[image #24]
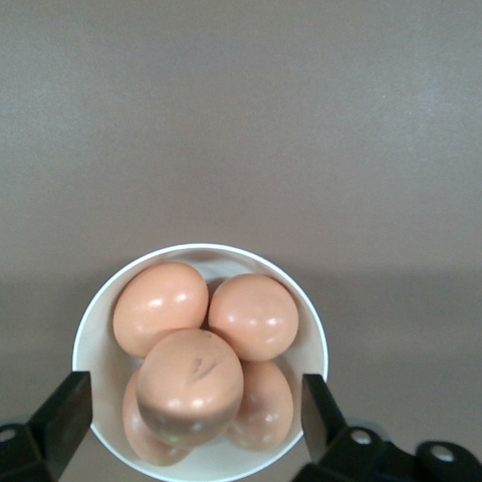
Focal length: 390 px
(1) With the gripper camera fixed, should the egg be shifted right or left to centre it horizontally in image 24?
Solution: right
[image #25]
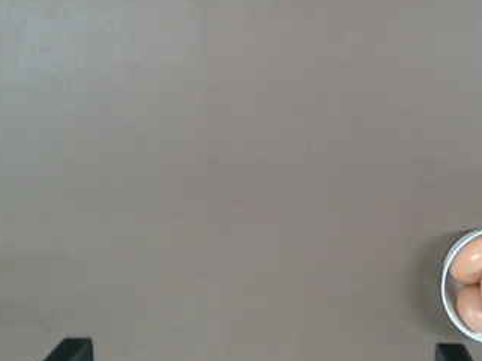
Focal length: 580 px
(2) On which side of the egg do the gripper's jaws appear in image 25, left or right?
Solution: left
